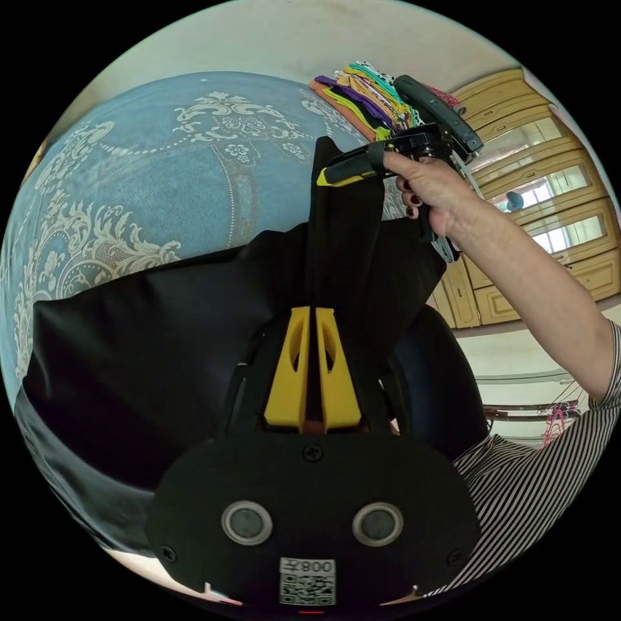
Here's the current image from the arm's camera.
Input: How far from the camera would you say the point at x=180, y=385 is? Answer in m. Digits only.
Output: 0.175
Input: The point at x=240, y=163: how much farther than the point at x=178, y=202? Answer in m. Digits only.
Output: 0.063
Input: For this image, determine the depth of the point at x=185, y=391. Answer in m. Digits only.
Output: 0.177
Input: So how far is the point at x=207, y=299 from the point at x=237, y=227? Answer in m. Digits only.
Output: 0.138
Input: I need to know if the point at x=237, y=227 is closer than 0.6 m to the camera.
Output: Yep
Input: What depth would a depth sensor at the camera report for the point at x=284, y=229? Answer in m. Digits only.
Output: 0.311
